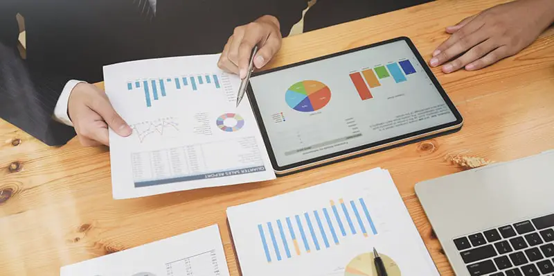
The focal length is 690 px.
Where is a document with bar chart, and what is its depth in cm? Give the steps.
Position in the image: (181, 128)
Opposite edges: (108, 96), (271, 167)
Span in the image = sqrt((271 - 108)**2 + (167 - 96)**2) = 178 px
True span ~ 24.8 cm
Distance from the camera = focal length * true span / span in the image = 690 * 24.8 / 178 = 96.1 cm
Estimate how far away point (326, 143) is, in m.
0.949
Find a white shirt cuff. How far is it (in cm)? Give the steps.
Position in the image: (64, 103)
Opposite edges: (60, 122), (71, 80)
Span in the image = sqrt((71 - 60)**2 + (122 - 80)**2) = 43 px
True span ~ 6.5 cm
Distance from the camera = focal length * true span / span in the image = 690 * 6.5 / 43 = 104.3 cm
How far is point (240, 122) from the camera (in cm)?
97.8
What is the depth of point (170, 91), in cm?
101.4
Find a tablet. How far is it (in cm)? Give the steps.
Position in the image: (350, 104)
Opposite edges: (256, 118), (443, 89)
Span in the image = sqrt((443 - 256)**2 + (118 - 89)**2) = 189 px
True span ~ 26.9 cm
Distance from the camera = focal length * true span / span in the image = 690 * 26.9 / 189 = 98.2 cm
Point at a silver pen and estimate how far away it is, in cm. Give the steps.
Position in the image: (246, 78)
Opposite edges: (237, 107), (257, 45)
Span in the image = sqrt((257 - 237)**2 + (107 - 45)**2) = 65 px
True span ~ 9.4 cm
Distance from the camera = focal length * true span / span in the image = 690 * 9.4 / 65 = 99.8 cm
